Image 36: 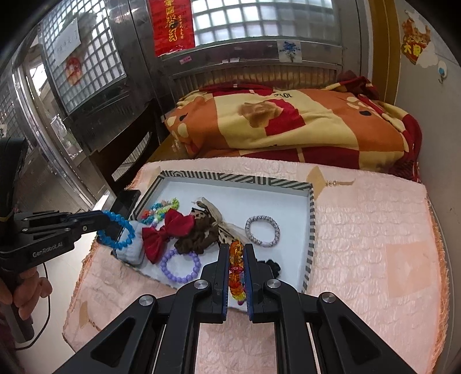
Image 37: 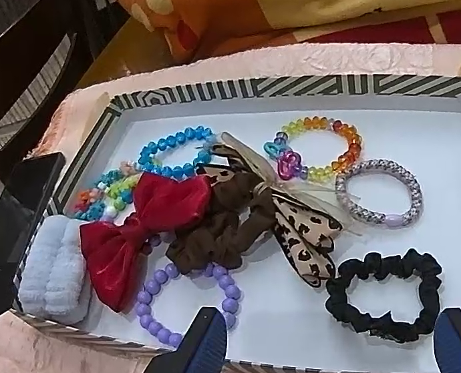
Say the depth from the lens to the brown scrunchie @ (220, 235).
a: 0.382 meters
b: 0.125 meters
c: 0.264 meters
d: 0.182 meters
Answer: c
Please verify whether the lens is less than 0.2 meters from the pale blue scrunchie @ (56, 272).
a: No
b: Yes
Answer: a
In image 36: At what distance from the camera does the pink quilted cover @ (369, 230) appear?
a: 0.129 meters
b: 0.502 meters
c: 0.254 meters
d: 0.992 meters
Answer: c
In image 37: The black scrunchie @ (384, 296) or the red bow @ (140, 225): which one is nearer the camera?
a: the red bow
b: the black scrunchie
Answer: b
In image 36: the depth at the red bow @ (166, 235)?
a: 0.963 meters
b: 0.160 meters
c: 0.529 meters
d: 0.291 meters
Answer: d
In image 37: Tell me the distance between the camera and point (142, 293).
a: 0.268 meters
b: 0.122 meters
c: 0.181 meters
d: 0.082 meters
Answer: a
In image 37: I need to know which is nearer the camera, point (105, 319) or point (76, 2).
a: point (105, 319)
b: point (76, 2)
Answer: a
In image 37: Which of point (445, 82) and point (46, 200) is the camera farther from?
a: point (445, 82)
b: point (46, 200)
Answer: b
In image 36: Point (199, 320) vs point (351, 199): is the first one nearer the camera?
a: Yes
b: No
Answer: a
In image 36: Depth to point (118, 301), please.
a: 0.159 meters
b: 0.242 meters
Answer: b
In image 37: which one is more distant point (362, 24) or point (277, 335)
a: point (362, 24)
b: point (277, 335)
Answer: a
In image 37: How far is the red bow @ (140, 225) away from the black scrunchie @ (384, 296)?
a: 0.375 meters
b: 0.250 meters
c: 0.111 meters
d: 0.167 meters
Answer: d
